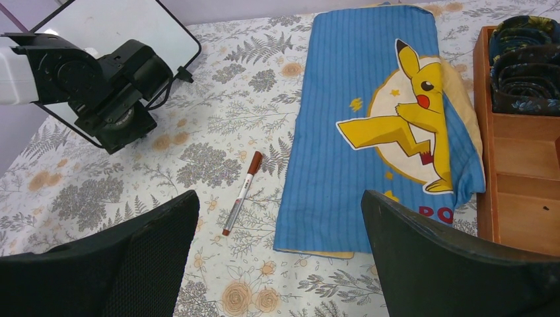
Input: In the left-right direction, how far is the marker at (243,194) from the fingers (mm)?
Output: Maybe 60mm left.
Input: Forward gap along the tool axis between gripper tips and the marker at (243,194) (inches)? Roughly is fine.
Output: It's 6in.
